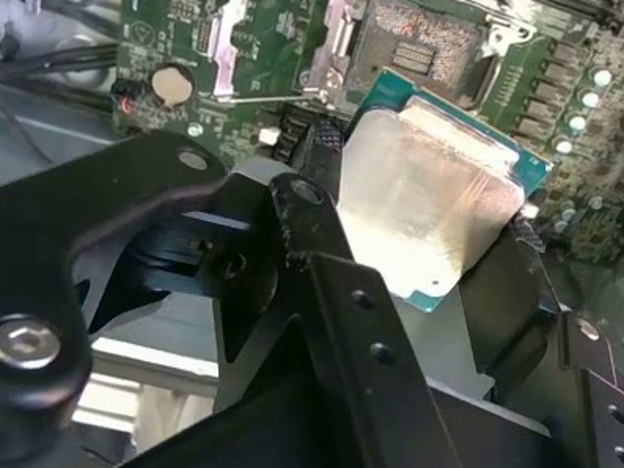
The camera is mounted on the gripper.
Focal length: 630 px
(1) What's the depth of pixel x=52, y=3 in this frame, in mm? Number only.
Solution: 329
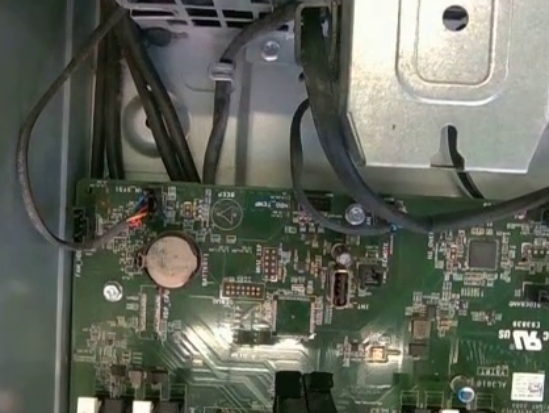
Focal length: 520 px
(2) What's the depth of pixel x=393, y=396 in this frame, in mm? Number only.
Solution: 211
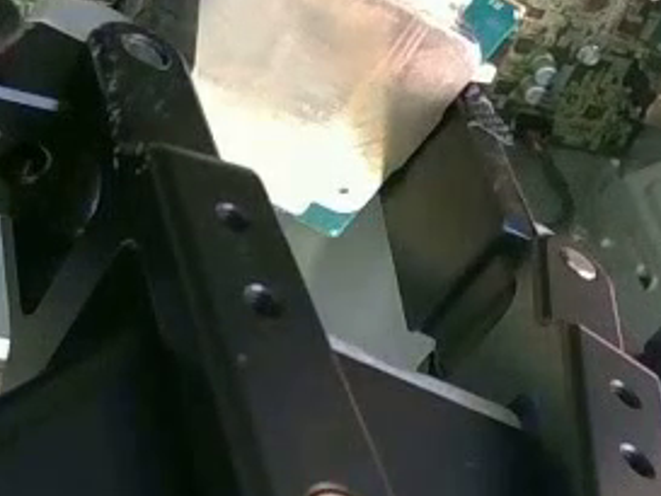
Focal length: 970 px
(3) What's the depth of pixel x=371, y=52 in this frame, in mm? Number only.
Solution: 140
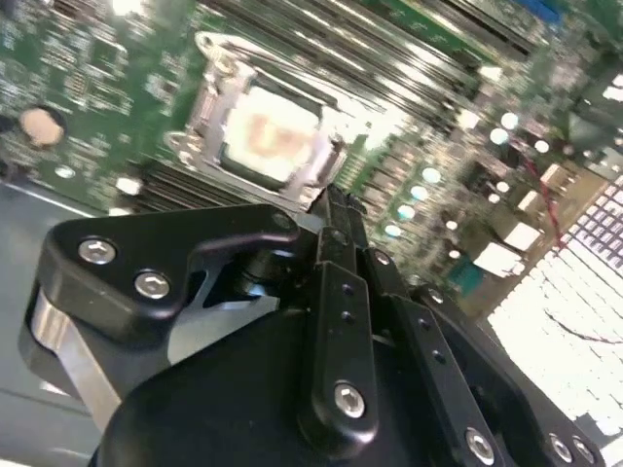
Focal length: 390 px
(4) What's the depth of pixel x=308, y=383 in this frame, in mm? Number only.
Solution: 64
